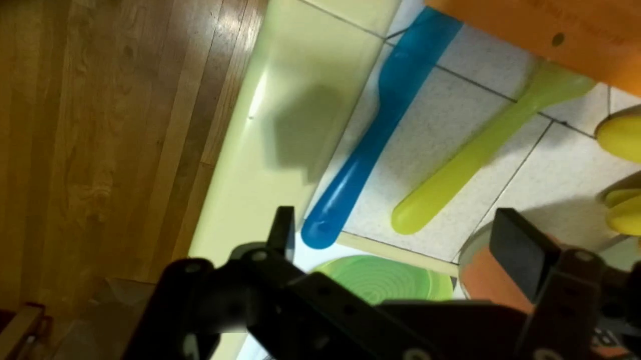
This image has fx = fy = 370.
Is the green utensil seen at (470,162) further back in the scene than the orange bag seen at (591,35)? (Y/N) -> Y
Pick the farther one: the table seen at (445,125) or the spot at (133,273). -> the spot at (133,273)
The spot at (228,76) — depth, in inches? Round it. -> 41 inches
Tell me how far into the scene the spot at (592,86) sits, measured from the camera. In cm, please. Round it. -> 19 centimeters
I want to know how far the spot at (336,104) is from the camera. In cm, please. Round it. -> 18 centimeters
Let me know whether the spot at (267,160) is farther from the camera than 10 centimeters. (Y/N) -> Y
